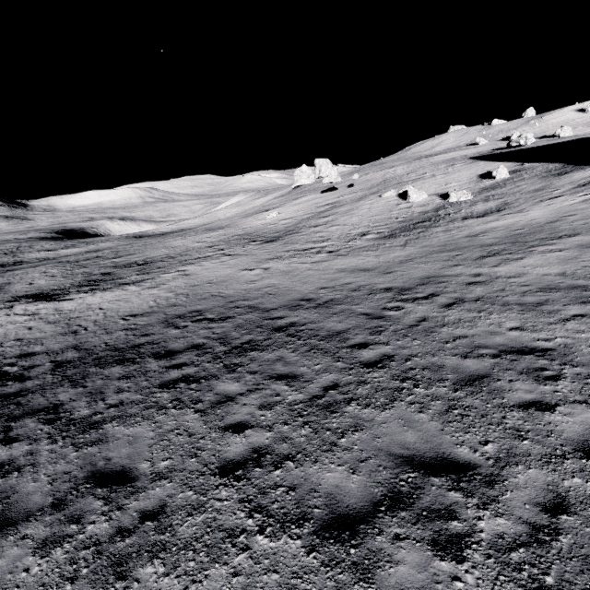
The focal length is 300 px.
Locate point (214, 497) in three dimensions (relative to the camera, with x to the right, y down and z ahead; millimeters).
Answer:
(-1330, 3336, 4863)

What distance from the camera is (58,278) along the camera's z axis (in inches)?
1236

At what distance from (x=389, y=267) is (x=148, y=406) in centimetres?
1197

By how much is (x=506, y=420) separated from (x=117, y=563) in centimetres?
652

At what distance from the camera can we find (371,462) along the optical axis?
4980 millimetres

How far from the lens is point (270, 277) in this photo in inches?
707

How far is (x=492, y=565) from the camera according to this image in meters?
3.42

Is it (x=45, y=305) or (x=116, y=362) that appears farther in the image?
(x=45, y=305)

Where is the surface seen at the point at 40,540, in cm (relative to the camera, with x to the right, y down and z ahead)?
(-402, 388, 466)

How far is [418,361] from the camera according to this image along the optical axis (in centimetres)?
734

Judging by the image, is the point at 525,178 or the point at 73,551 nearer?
the point at 73,551

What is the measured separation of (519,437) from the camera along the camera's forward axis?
4883 millimetres

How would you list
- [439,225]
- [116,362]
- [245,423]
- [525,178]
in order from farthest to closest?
1. [525,178]
2. [439,225]
3. [116,362]
4. [245,423]

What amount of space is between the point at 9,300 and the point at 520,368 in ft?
110

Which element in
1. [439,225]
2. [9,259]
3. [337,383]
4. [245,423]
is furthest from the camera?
[9,259]

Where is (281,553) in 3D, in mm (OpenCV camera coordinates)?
(-177, 3429, 3912)

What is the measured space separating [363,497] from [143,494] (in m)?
3.77

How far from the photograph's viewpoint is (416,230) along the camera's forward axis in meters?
20.4

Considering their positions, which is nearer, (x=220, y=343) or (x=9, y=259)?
(x=220, y=343)

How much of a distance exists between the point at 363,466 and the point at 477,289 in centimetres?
821

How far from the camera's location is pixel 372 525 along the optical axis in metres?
4.04

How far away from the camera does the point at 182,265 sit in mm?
27484

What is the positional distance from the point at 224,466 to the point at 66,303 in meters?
21.3
